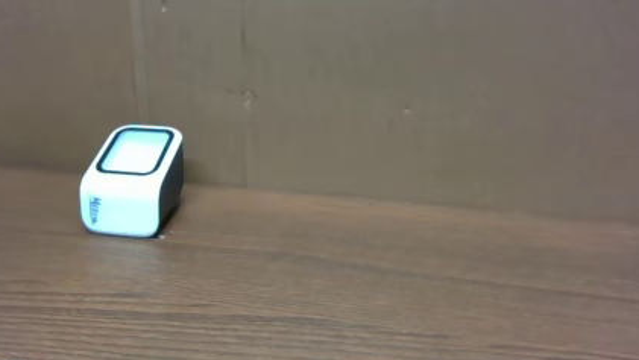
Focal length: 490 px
1. Of the surface at (x=501, y=82) and the surface at (x=6, y=248), which one is farther from the camera?
surface at (x=501, y=82)
2. In this picture, how far from the camera is the surface at (x=569, y=85), in mm? No need to be exact.
567
3. Under 220 mm from the camera, the surface at (x=569, y=269)? True or false?
false
4. Where along the depth axis is the surface at (x=47, y=41), counting from the camera, in mm? No need to be exact.
614
5. Tell me the distance between the surface at (x=569, y=85) and the surface at (x=501, y=82). (Unit: mm) No need to be exact.
70
